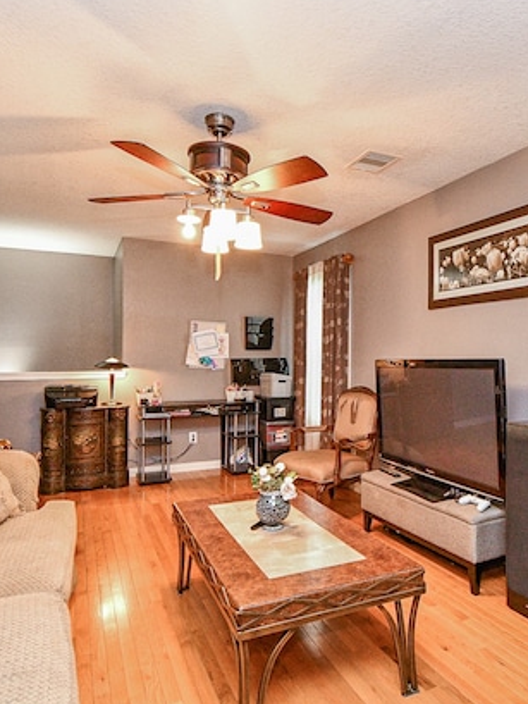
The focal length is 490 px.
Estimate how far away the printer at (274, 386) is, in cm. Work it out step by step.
Edges: (259, 385), (292, 385)
Actual size ~ 37.1 cm
Apparent size = 292 - 259 = 33 px
Depth = focal length * actual size / apparent size = 490 * 37.1 / 33 = 550.9 cm
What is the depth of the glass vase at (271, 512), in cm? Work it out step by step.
Edges: (273, 491), (273, 530)
Actual size ~ 18.7 cm
Apparent size = 530 - 491 = 39 px
Depth = focal length * actual size / apparent size = 490 * 18.7 / 39 = 234.9 cm
